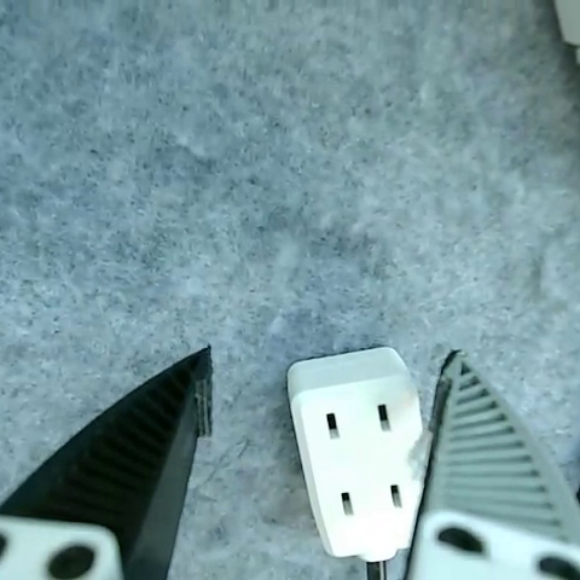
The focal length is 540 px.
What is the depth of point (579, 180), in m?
0.131
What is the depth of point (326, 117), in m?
0.123
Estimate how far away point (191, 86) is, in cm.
12.0
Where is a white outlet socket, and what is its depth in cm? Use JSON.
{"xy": [357, 447], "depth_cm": 12.8}
